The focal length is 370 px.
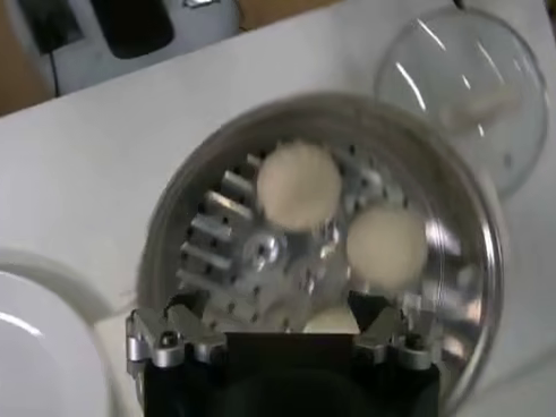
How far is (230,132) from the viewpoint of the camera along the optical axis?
0.897 feet

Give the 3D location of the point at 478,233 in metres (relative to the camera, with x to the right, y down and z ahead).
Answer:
(0.173, 0.022, 0.328)

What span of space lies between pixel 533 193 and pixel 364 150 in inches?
14.88

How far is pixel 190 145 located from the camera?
472 mm

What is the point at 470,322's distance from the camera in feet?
1.081

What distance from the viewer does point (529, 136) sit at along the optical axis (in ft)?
1.896

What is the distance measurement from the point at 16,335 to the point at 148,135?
0.928 ft

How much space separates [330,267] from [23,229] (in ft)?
1.183

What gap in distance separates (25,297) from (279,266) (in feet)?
0.972

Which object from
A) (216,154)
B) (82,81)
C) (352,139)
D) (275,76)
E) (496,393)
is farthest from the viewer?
(82,81)

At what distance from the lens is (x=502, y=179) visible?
1.853ft

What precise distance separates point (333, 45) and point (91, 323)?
0.481 metres

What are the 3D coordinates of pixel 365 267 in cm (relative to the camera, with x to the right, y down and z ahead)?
(7.8, 5.4, 34.0)

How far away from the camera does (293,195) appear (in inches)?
12.82

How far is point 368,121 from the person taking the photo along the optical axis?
1.052 ft

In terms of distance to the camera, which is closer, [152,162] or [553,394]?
[152,162]

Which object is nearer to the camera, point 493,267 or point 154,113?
point 493,267

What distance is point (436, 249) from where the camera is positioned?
1.240ft

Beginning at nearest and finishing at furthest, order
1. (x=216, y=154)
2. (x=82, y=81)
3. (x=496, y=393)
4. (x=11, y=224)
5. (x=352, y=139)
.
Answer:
(x=216, y=154)
(x=352, y=139)
(x=11, y=224)
(x=496, y=393)
(x=82, y=81)

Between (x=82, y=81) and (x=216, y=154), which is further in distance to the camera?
(x=82, y=81)

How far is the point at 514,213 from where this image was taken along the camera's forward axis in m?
0.574

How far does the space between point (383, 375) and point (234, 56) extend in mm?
442

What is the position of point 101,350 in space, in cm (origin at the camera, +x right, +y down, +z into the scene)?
(-20.9, 16.8, 42.6)
